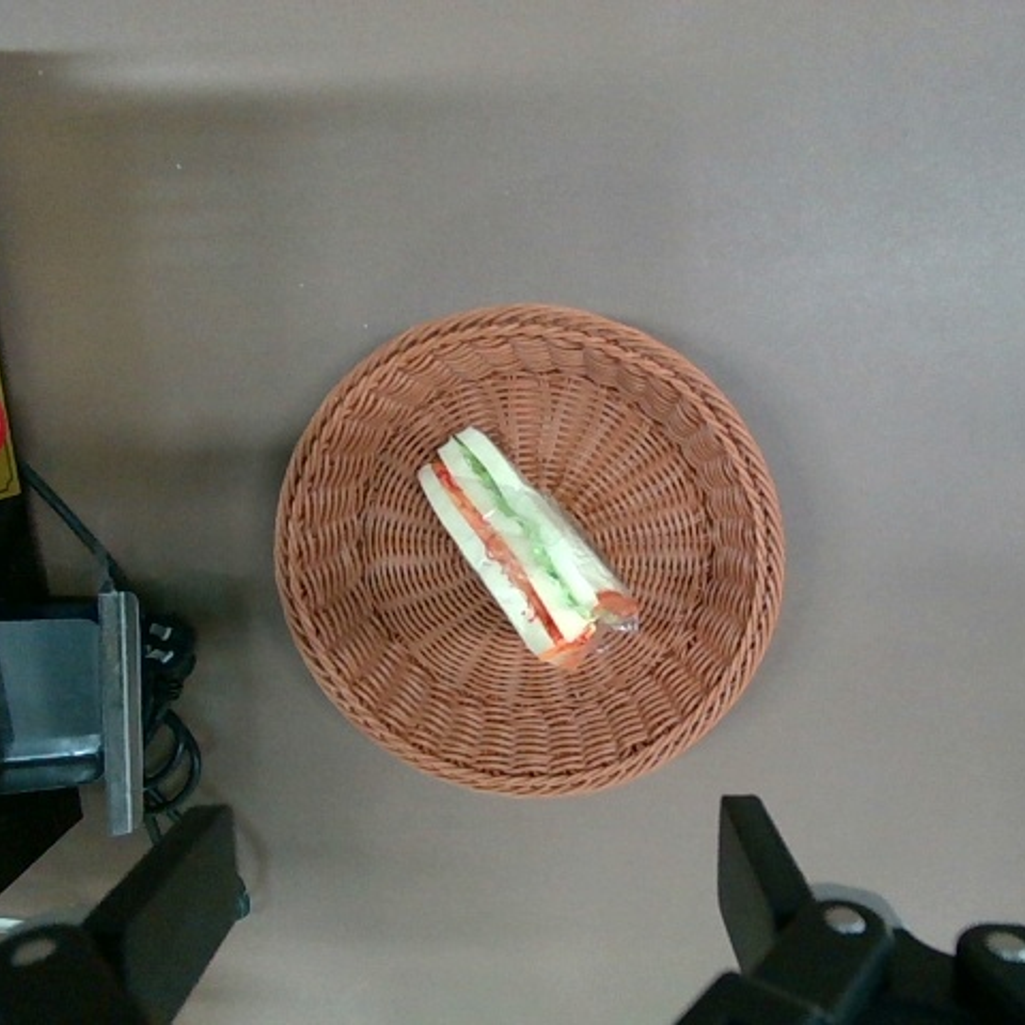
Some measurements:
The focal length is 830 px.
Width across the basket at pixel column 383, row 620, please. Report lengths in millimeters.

291

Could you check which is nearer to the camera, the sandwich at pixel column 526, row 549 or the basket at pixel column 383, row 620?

sandwich

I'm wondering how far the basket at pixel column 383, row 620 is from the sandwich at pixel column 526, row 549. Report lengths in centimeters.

15.3

